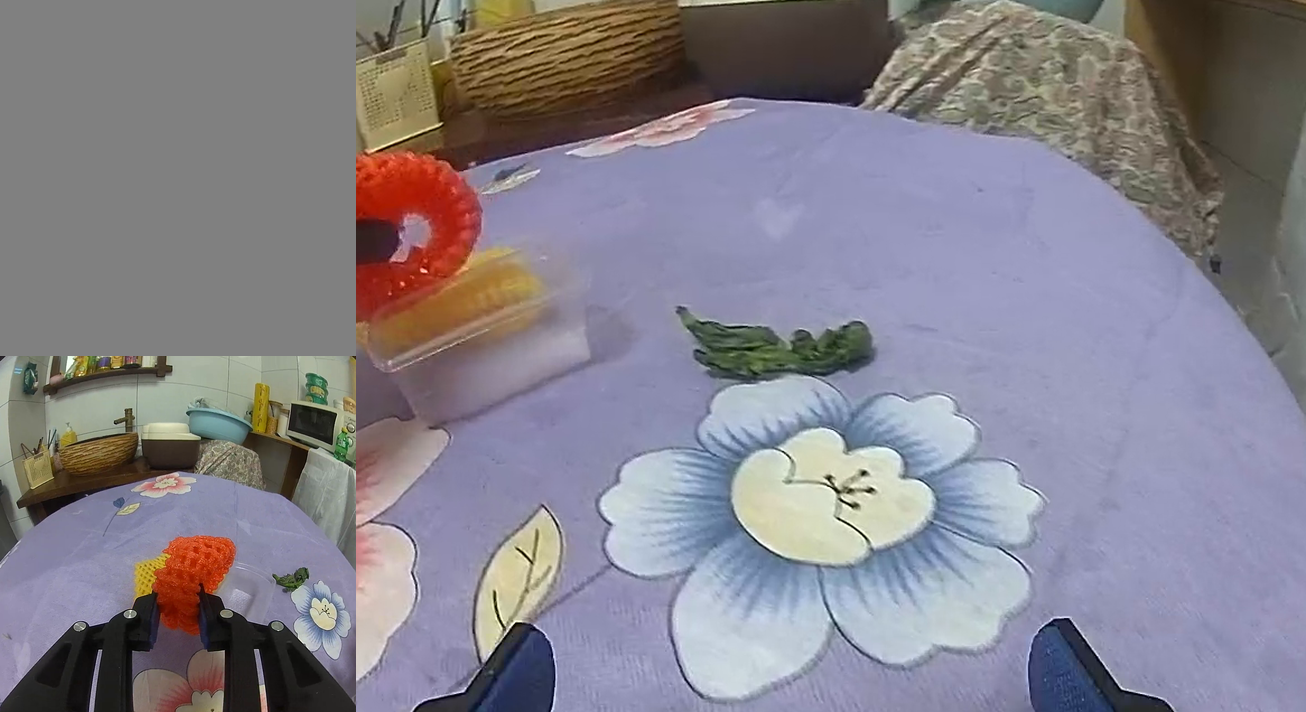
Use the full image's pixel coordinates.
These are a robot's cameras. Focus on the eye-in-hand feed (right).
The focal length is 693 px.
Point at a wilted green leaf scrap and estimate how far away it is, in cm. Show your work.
Pixel: (779, 346)
Opposite edges: (693, 343), (875, 356)
Apparent span = √((875 − 693)² + (356 − 343)²) = 182 px
True span ≈ 7.5 cm
Depth = focal length × true span / apparent span = 693 × 7.5 / 182 = 28.6 cm
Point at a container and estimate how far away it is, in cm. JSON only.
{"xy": [487, 365], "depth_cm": 27.2}
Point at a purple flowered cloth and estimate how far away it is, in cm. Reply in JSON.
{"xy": [959, 258], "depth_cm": 33.0}
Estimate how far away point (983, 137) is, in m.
0.409
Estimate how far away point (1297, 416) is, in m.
0.230
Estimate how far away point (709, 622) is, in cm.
18.5
